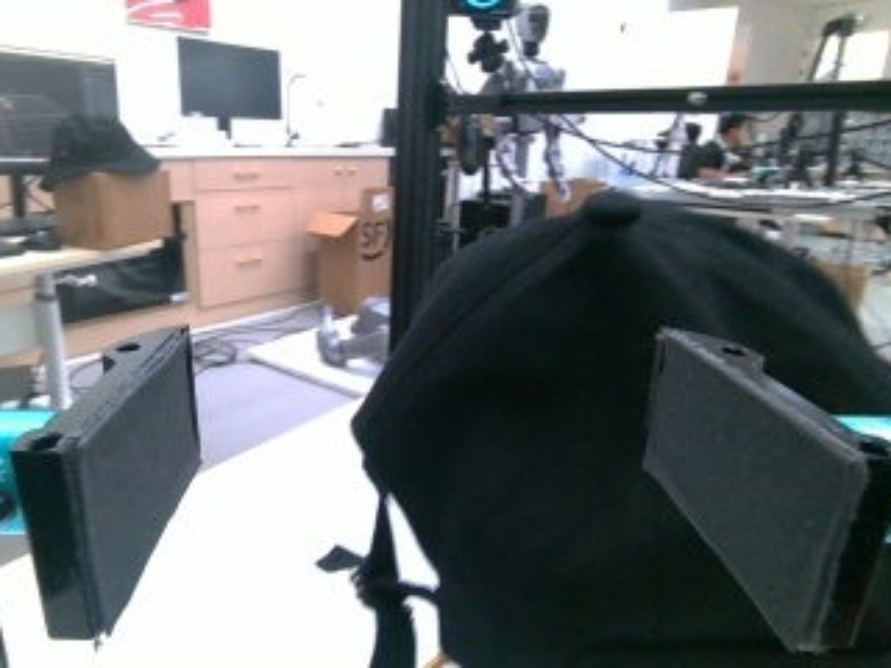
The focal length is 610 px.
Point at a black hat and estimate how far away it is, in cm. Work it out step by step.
Position in the image: (93, 146)
Edge pixels: (88, 115), (98, 170)
Span in pixels = √((98 − 88)² + (170 − 115)²) = 56 px
Actual span ≈ 14.2 cm
Distance from the camera = focal length × actual span / span in pixels = 610 × 14.2 / 56 = 154.7 cm
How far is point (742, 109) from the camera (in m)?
1.01
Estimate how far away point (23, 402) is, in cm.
203.7
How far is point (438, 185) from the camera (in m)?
1.43
